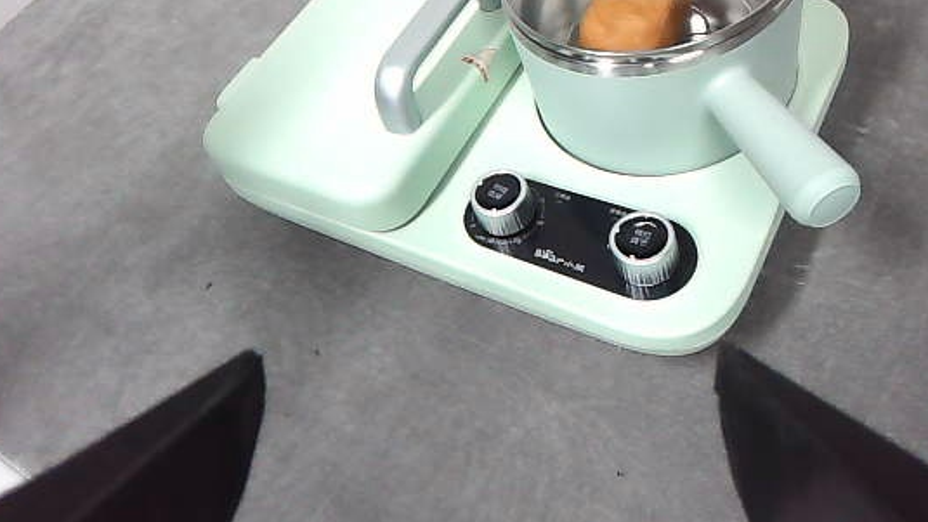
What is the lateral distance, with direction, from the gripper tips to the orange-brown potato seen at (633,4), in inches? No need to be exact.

Right 3 inches

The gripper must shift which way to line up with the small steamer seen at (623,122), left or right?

Right

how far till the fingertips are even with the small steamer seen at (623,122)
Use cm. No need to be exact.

28 centimeters

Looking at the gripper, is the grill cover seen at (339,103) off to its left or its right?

Left

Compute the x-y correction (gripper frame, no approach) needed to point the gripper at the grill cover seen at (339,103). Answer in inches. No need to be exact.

Left 4 inches; down 2 inches

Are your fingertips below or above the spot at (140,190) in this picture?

Below

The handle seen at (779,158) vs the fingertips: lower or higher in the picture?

Higher

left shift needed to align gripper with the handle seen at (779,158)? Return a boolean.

False

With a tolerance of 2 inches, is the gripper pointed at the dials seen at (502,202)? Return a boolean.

False

